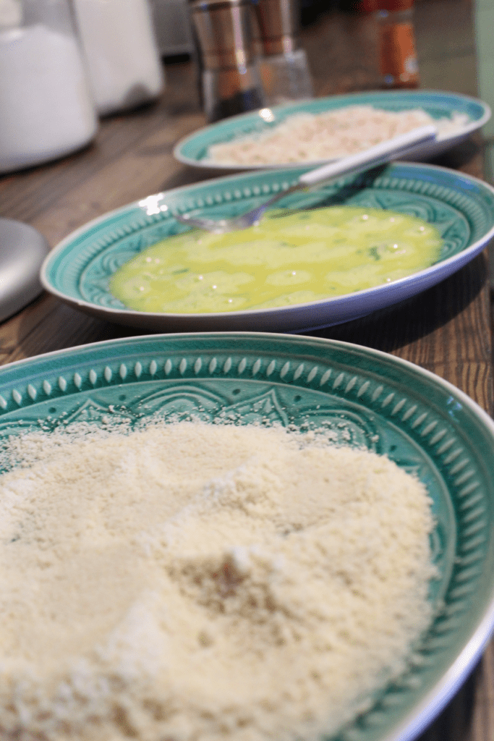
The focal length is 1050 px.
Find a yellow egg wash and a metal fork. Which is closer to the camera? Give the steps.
Yellow egg wash: pixel (276, 261), depth ≈ 56.2 cm
Metal fork: pixel (320, 179), depth ≈ 63.2 cm
Compare the depths: 56.2 < 63.2
Closer: yellow egg wash
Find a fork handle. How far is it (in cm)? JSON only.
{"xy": [369, 156], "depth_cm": 63.5}
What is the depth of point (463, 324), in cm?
51.4
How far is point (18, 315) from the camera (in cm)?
59.4
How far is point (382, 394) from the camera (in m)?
0.44
